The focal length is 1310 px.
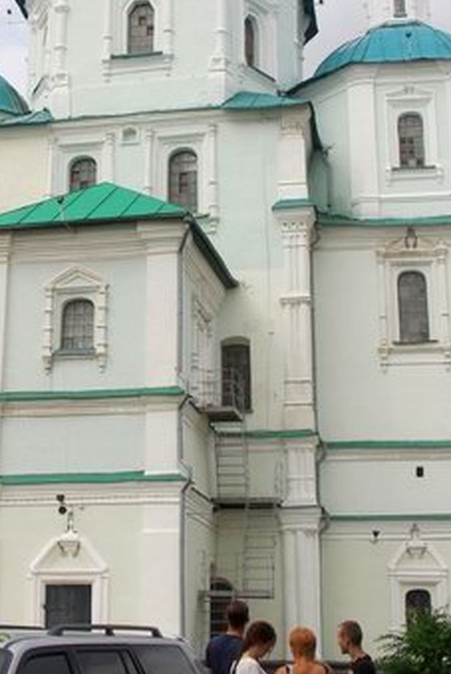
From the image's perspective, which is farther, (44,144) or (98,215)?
(44,144)

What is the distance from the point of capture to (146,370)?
79.9 feet

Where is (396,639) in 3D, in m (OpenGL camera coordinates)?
(3.55, -6.27, -28.28)

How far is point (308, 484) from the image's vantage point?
28811 mm

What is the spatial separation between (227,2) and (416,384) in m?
10.2

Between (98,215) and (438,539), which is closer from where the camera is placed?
(98,215)

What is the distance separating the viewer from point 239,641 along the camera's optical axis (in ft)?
40.9

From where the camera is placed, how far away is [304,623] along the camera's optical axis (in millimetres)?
27616

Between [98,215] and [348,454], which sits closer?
[98,215]

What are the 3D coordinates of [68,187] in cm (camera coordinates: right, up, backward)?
(-375, 356, -3101)

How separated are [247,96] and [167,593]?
1270 cm

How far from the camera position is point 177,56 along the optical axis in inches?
1242

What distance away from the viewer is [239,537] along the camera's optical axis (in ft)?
94.4

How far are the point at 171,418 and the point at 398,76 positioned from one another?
13612 mm

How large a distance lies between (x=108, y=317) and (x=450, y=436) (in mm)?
9884

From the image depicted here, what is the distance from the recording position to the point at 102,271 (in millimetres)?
25001

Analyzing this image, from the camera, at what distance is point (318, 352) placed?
31.3 meters

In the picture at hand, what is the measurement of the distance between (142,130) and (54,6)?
4.20m

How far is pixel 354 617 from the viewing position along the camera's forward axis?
1180 inches

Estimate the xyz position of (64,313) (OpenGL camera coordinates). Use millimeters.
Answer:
(-3101, 463, -25185)

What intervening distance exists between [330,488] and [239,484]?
9.28 feet
